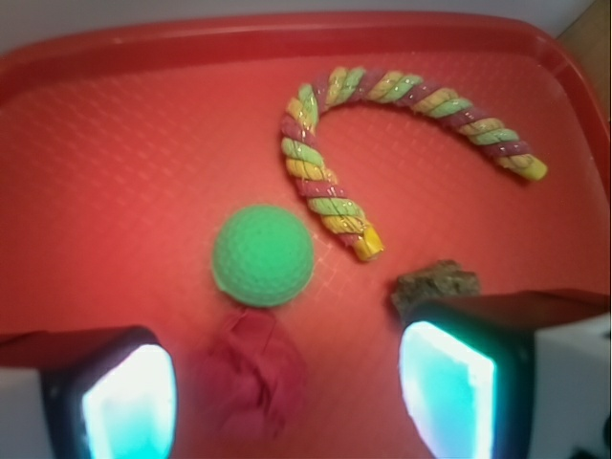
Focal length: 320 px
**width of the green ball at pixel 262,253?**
0.038 meters

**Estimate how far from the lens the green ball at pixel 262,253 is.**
0.114 meters

